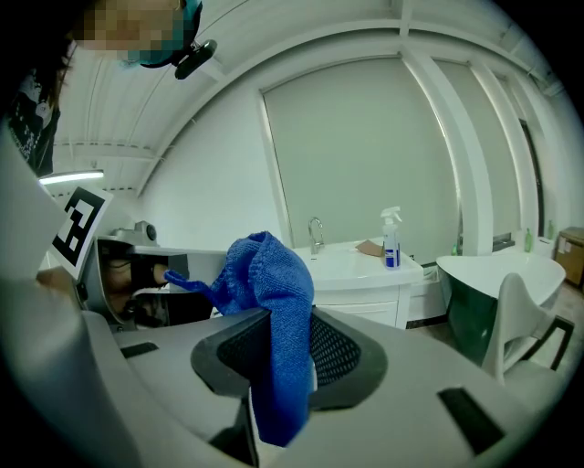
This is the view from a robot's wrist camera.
- Can the camera see the blue cloth right now? Return a boolean.
- true
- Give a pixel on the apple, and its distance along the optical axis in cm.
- I can't answer that: there isn't an apple in the photo.
